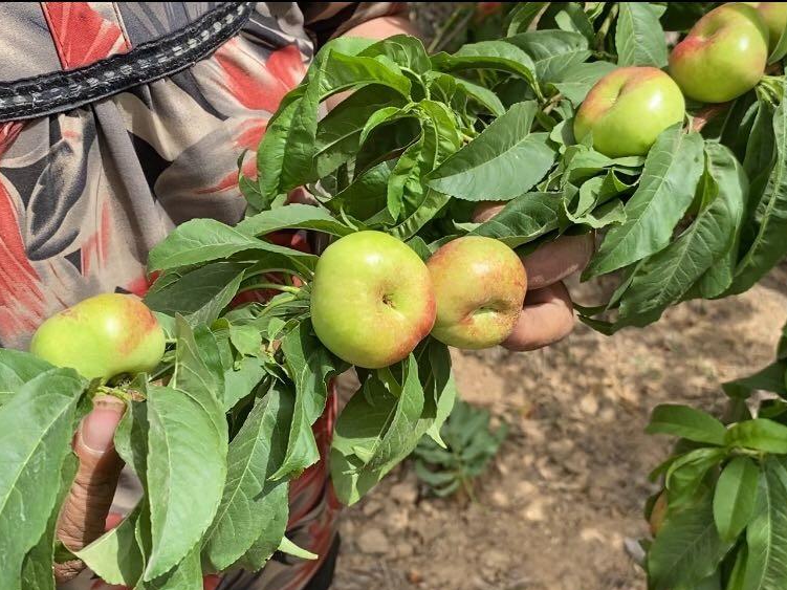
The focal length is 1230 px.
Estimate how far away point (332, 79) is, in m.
0.556
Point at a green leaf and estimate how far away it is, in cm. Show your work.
Position in the image: (184, 455)
Opposite edges: (170, 569), (184, 321)
Size in the image = sqrt((184 - 170)^2 + (569 - 321)^2) = 248 px
True size ≈ 8.8 cm
Depth = focal length * true size / size in the image = 1230 * 8.8 / 248 = 43.6 cm
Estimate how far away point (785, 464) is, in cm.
66.2
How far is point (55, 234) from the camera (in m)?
0.571
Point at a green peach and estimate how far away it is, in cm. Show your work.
Position in the image: (372, 300)
Opposite edges: (363, 232), (380, 367)
Size in the image = sqrt((380 - 363)^2 + (367 - 232)^2) = 136 px
True size ≈ 5.6 cm
Depth = focal length * true size / size in the image = 1230 * 5.6 / 136 = 50.6 cm
